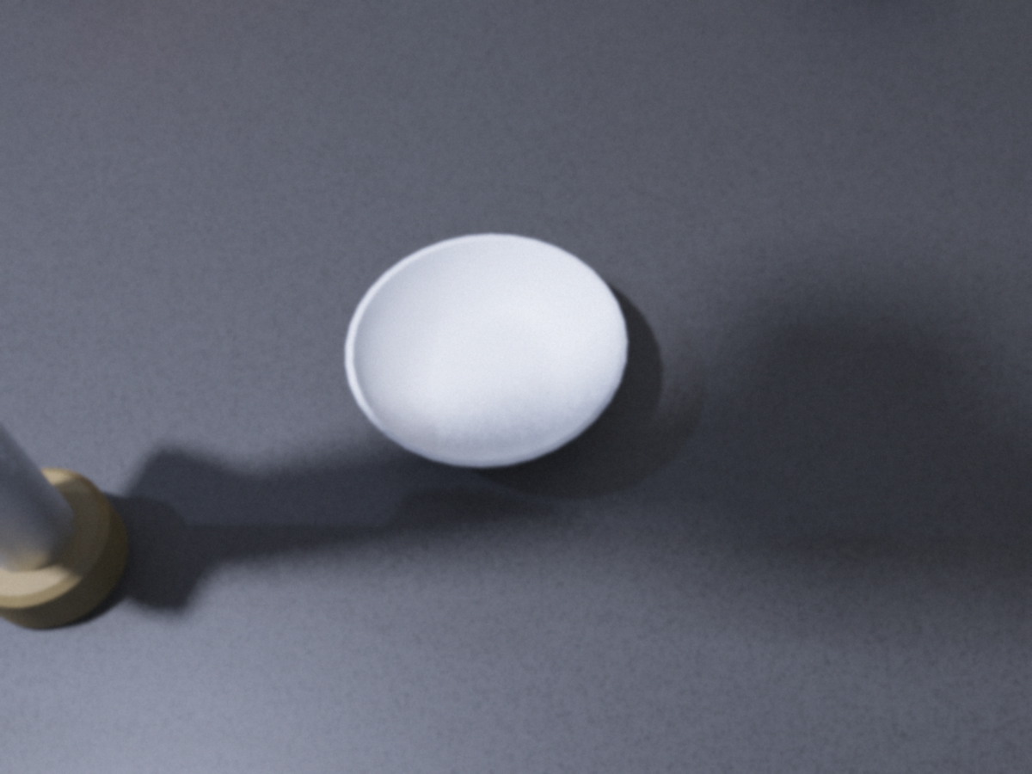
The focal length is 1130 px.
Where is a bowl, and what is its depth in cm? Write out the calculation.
Position in the image: (486, 351)
Edge pixels: (347, 351), (625, 351)
Apparent size = 625 − 347 = 278 px
Real size ≈ 14.4 cm
Depth = focal length × real size / apparent size = 1130 × 14.4 / 278 = 58.5 cm
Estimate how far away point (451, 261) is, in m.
0.630
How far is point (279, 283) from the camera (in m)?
0.661
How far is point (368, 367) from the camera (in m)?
0.598
